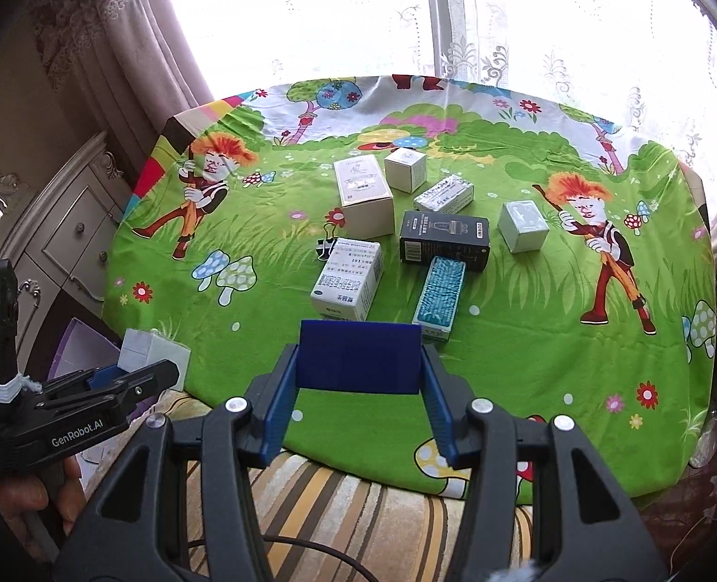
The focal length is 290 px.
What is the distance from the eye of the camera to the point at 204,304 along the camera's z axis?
29.4 cm

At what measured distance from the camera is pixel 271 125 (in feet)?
1.637

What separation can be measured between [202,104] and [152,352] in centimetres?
67.2

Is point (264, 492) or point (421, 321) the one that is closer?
point (264, 492)

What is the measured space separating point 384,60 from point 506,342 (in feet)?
2.056

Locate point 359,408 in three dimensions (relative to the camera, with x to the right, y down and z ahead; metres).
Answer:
(0.001, 0.094, 0.217)

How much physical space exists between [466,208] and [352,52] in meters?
0.492

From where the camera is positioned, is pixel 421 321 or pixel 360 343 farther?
pixel 421 321

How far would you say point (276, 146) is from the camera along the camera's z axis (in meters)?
0.478

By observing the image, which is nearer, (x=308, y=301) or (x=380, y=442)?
(x=380, y=442)

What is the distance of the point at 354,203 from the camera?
0.886ft

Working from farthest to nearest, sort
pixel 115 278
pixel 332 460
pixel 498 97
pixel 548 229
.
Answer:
pixel 498 97 > pixel 115 278 > pixel 548 229 > pixel 332 460

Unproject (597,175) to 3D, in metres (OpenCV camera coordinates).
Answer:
(0.382, -0.178, 0.312)

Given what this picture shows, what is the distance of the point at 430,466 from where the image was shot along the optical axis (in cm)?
18.2

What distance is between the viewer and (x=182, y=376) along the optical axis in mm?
177

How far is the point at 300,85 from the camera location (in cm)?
52.6

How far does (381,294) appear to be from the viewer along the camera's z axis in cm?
27.0

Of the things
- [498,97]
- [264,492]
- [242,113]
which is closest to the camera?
[264,492]

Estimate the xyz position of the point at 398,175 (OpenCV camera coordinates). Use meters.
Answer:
(0.049, -0.141, 0.331)

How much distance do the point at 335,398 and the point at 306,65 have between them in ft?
2.288

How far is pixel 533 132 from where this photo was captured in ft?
1.237

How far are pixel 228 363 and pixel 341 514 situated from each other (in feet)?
0.570

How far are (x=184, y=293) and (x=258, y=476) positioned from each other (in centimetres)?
24.0
